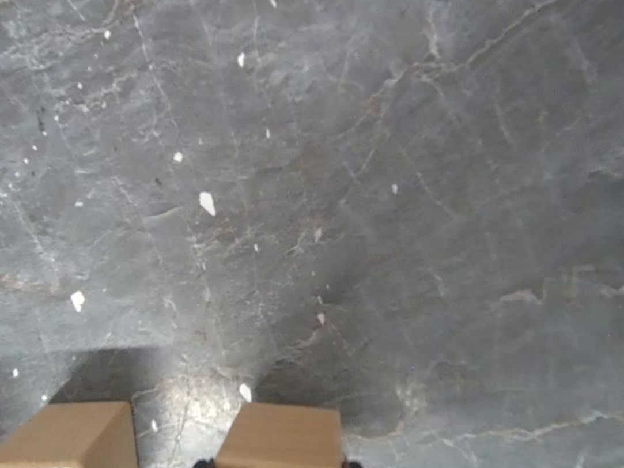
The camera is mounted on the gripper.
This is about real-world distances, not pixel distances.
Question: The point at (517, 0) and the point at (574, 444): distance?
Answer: 12.2 centimeters

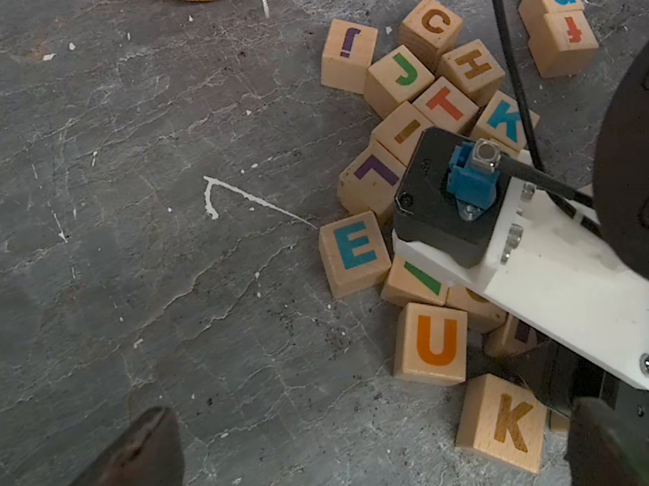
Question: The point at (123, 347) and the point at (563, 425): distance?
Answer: 21.6 centimeters

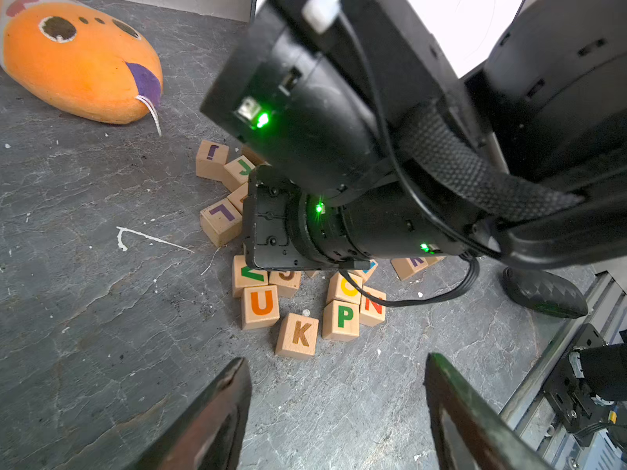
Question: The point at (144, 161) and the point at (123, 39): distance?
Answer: 10.6 centimeters

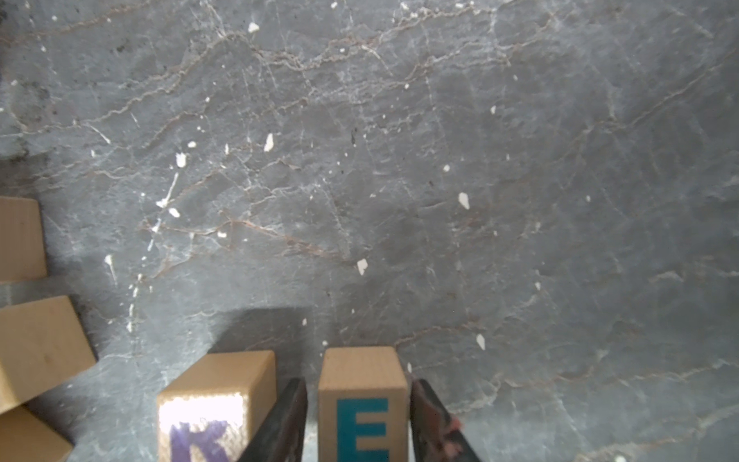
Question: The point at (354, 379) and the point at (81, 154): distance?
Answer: 13.7 centimeters

